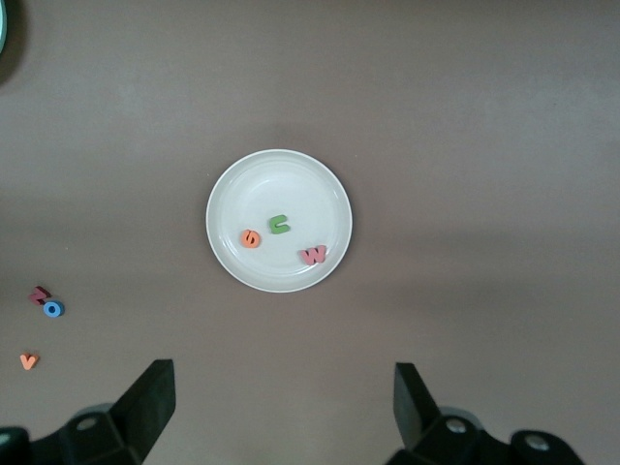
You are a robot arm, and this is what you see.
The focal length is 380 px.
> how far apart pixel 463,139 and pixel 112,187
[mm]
493
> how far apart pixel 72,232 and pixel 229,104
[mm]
296
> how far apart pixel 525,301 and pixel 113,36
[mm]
686
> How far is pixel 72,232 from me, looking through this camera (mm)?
542
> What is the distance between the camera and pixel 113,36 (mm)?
488
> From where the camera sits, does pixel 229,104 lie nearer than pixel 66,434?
nope
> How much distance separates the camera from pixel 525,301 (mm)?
555
